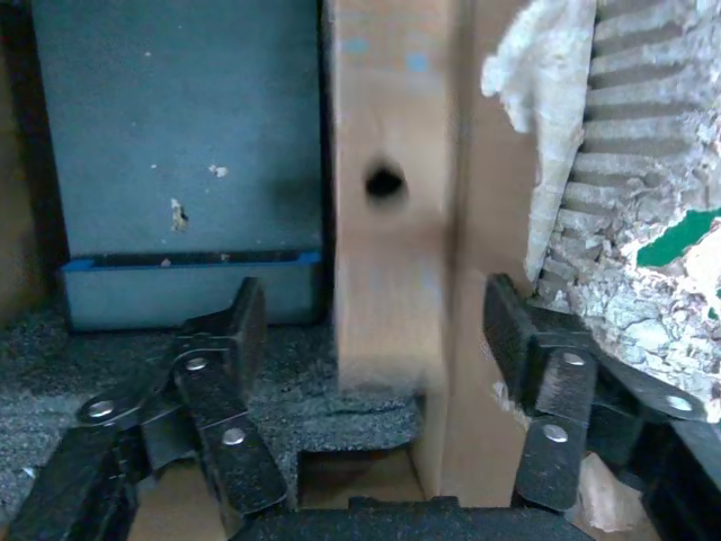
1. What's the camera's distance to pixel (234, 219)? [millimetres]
291 millimetres
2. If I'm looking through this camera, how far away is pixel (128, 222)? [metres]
0.283 metres
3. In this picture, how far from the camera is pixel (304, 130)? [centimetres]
28.1 centimetres
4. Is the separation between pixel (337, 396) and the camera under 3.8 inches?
no
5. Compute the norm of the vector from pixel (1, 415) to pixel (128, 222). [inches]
4.7 inches
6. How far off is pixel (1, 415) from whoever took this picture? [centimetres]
21.3 centimetres
